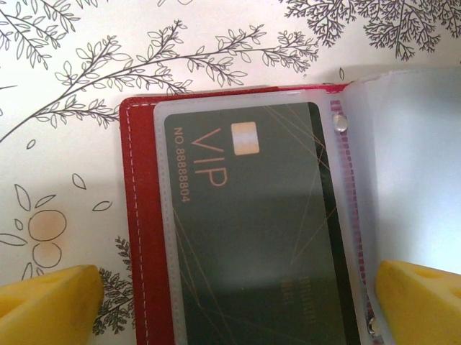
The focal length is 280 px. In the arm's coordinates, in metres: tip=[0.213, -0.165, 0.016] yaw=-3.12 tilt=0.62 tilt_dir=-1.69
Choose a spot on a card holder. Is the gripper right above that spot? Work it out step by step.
Card holder: at (138, 215)
Going straight down, the gripper lands at: (238, 275)
Offset right in the image ~ -0.034 m
Offset up in the image ~ 0.020 m
Image right, in the arm's axes = (cos(yaw), sin(yaw)) = (cos(-3.12), sin(-3.12)) = (-1.000, -0.022)
Image up, in the arm's axes = (-sin(yaw), cos(yaw)) = (0.022, -1.000)
Move = offset right * image right + offset up * image up = -0.034 * (-1.000, -0.022) + 0.020 * (0.022, -1.000) = (0.034, -0.019) m
Target = tip + move = (0.213, -0.165) + (0.034, -0.019) = (0.247, -0.184) m
Length of the move = sqrt(0.034**2 + (-0.019)**2) = 0.039 m
Lined up (within 0.02 m)? 0.039 >= 0.02, so no
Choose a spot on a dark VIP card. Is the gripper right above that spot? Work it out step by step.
Dark VIP card: at (245, 237)
Going straight down, the gripper lands at: (238, 275)
Offset right in the image ~ 0.001 m
Offset up in the image ~ 0.012 m
Image right, in the arm's axes = (cos(yaw), sin(yaw)) = (cos(-3.12), sin(-3.12)) = (-1.000, -0.022)
Image up, in the arm's axes = (-sin(yaw), cos(yaw)) = (0.022, -1.000)
Move = offset right * image right + offset up * image up = 0.001 * (-1.000, -0.022) + 0.012 * (0.022, -1.000) = (-0.001, -0.012) m
Target = tip + move = (0.213, -0.165) + (-0.001, -0.012) = (0.212, -0.177) m
Length of the move = sqrt((-0.001)**2 + (-0.012)**2) = 0.012 m
Lined up (within 0.02 m)? 0.012 < 0.02, so yes
